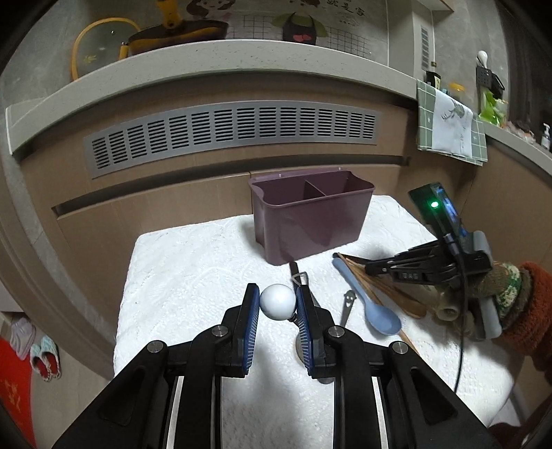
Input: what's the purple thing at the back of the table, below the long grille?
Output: it's an open plastic bin with a divider inside.
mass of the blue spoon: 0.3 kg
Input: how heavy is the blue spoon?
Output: 0.3 kg
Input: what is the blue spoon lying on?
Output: the blue spoon is lying on the white covering on the table.
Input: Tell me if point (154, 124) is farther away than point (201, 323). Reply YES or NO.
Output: YES
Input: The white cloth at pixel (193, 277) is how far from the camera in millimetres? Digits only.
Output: 290
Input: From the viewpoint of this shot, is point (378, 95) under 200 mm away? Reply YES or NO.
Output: NO
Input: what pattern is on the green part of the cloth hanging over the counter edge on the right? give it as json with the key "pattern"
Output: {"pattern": "checked"}
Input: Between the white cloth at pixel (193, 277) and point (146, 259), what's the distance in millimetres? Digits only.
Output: 104
